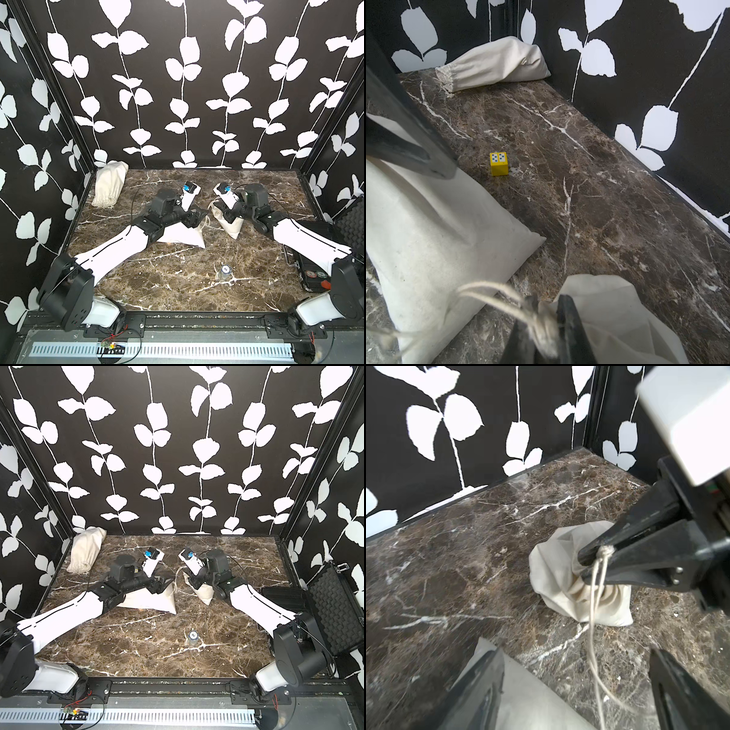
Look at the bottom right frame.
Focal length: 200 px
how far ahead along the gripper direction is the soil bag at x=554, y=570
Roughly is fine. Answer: about 12 centimeters
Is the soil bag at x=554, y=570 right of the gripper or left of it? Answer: left
